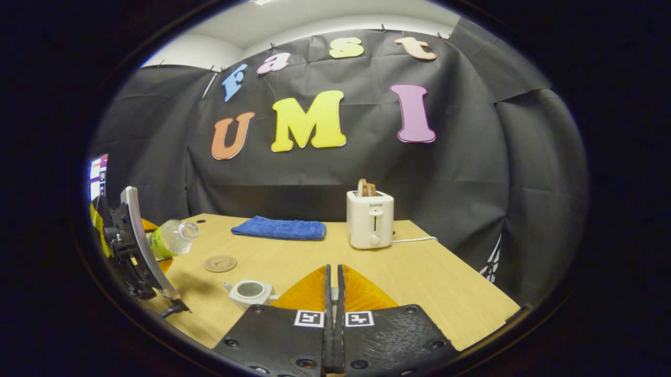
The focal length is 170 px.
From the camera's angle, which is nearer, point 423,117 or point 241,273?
point 241,273

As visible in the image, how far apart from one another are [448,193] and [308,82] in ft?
2.930

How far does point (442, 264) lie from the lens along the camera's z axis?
306 mm

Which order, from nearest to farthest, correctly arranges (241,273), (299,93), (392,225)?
(241,273) → (392,225) → (299,93)

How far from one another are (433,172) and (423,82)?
18.75 inches

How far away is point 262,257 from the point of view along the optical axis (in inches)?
15.35

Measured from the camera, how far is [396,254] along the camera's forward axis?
0.402 metres

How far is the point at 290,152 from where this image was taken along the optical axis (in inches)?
28.25

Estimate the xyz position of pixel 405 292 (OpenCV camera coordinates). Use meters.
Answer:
(0.125, 0.206, 0.236)

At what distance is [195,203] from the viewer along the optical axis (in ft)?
2.742

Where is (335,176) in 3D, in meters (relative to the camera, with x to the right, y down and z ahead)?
(-0.006, -0.079, 0.685)

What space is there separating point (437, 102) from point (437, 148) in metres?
0.245

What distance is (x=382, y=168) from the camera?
2.110 feet

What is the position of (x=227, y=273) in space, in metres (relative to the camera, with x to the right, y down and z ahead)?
(-0.252, 0.209, 0.281)

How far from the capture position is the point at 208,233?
0.501 m

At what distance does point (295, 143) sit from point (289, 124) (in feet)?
0.393

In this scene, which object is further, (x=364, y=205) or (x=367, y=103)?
(x=367, y=103)

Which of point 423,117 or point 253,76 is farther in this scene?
point 253,76

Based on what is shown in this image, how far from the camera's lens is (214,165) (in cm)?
78.2

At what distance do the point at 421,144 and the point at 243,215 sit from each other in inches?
36.43

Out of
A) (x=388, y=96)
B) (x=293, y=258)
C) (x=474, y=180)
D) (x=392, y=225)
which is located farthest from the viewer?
(x=388, y=96)

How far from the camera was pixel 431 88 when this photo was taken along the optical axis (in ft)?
1.679

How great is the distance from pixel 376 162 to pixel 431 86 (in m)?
0.502
